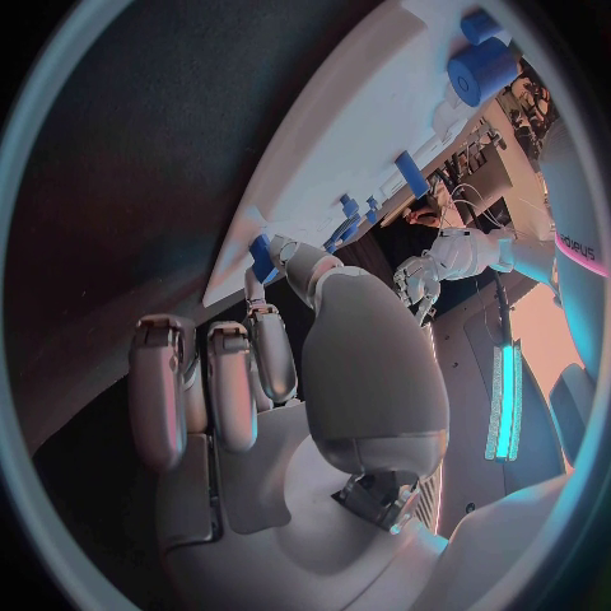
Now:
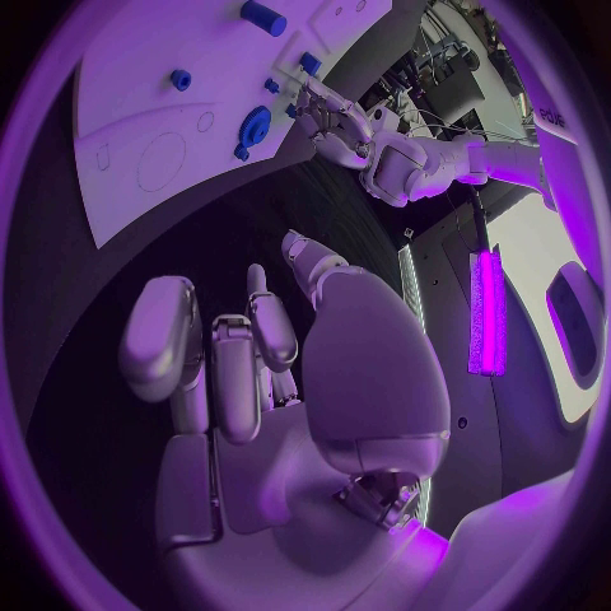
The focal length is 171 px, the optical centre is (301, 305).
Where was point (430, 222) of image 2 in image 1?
[454, 302]
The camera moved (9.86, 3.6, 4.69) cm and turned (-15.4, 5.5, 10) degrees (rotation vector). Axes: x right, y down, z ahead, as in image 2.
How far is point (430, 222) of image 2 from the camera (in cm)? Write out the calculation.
In image 1: (454, 302)
Lens distortion: too large to triangulate
Depth by eye ≈ 209.6 cm
